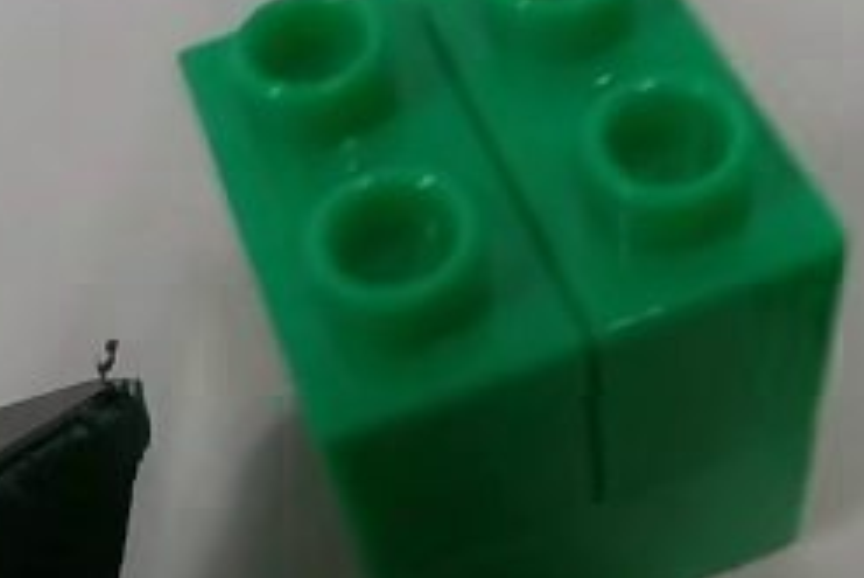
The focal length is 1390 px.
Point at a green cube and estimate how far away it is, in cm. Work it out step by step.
Location: (543, 250)
Edges: (291, 365), (805, 183)
Apparent size = √((805 - 291)² + (365 - 183)²) = 545 px
Real size ≈ 3.2 cm
Distance = focal length × real size / apparent size = 1390 × 3.2 / 545 = 8.2 cm
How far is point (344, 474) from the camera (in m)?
0.078
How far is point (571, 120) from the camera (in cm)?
8.6
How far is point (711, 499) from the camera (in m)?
0.092
